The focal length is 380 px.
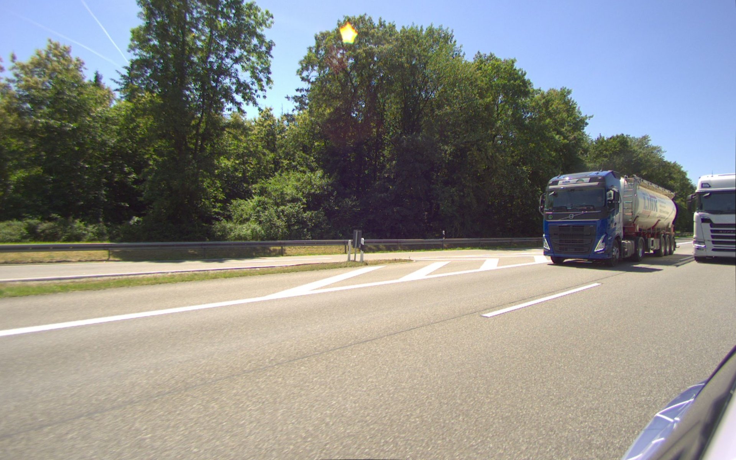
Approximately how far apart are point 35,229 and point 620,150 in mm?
72710

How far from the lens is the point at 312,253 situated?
21265mm

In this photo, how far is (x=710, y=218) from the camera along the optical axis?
16786 millimetres

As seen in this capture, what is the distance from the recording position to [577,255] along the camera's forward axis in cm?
1507

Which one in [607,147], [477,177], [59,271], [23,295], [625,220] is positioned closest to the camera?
[23,295]

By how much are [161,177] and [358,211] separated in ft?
50.8

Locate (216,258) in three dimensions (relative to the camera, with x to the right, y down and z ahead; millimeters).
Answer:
(-7075, 1513, 18362)

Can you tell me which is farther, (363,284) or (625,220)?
(625,220)

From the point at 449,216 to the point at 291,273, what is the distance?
2603 centimetres

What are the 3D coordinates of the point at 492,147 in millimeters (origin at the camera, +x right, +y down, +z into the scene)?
(10915, -6379, 32144)

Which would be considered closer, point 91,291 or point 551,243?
point 91,291

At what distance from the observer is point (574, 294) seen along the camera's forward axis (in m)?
8.26

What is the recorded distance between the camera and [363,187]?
38202mm

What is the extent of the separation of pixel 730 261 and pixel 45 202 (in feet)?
138

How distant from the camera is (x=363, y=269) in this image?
13043mm

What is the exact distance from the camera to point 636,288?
9436mm

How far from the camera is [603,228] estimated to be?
14342 millimetres

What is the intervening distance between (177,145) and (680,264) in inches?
1182

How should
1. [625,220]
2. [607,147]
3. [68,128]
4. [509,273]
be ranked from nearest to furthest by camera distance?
1. [509,273]
2. [625,220]
3. [68,128]
4. [607,147]

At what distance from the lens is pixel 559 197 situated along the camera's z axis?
16675 millimetres

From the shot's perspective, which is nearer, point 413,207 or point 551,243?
point 551,243

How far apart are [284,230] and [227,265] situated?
14.1 m

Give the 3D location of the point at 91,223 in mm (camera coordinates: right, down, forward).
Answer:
(-18721, -135, 26177)
